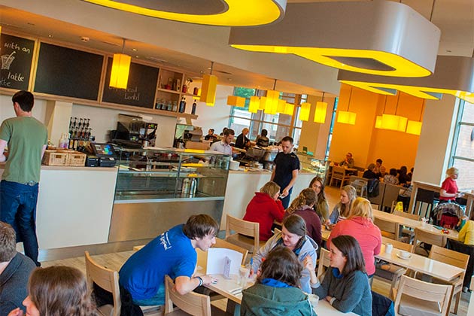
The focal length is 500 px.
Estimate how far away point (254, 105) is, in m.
11.406
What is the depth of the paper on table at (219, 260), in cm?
366.6
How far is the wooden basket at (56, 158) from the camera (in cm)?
516.8
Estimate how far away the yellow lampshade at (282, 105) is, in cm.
925.0
